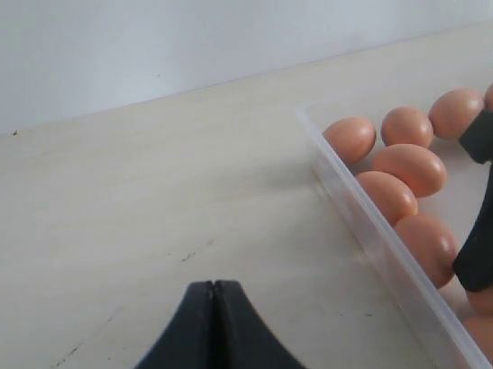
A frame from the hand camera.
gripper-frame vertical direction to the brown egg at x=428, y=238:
down
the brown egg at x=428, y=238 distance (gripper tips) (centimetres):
21.3
